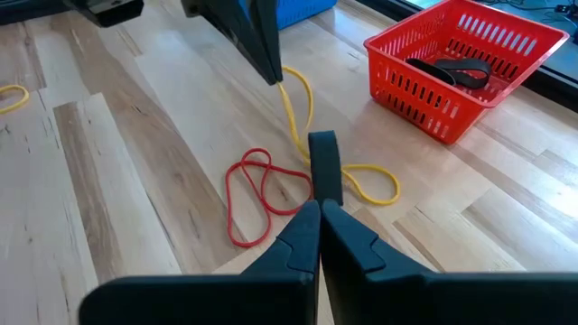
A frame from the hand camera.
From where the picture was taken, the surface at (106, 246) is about 18.9 centimeters away.
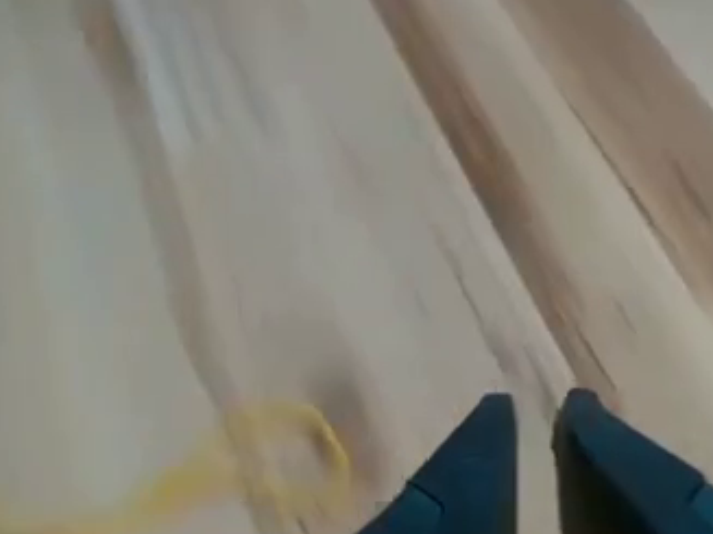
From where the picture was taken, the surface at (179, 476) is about 19.7 centimeters away.
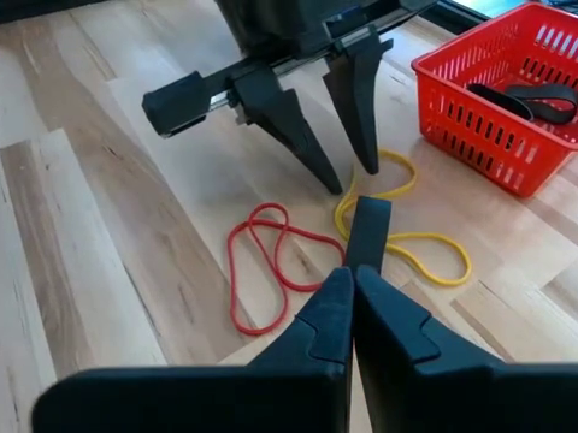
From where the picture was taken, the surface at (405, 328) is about 6.7 centimeters away.
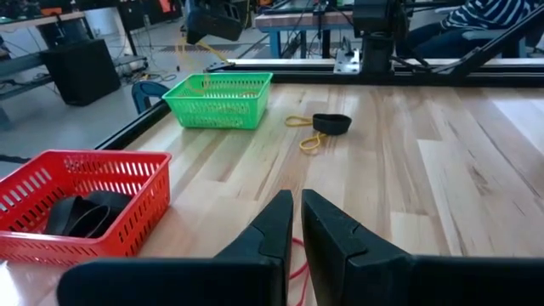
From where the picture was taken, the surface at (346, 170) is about 32.3 centimeters away.
